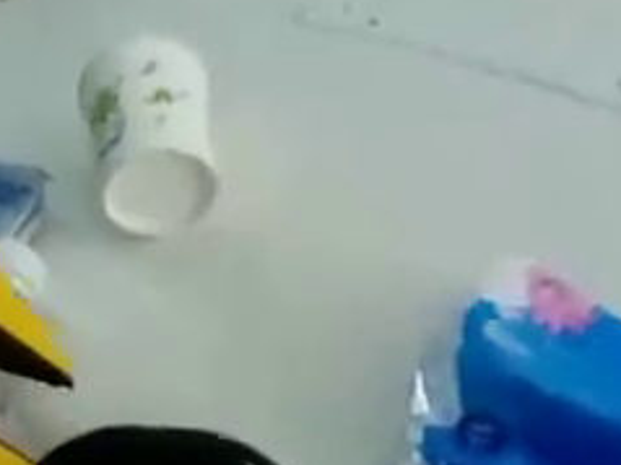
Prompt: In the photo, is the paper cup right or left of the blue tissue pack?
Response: left

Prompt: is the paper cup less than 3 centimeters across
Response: No

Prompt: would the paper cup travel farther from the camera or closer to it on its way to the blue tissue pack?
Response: closer

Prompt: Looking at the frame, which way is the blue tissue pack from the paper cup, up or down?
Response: down

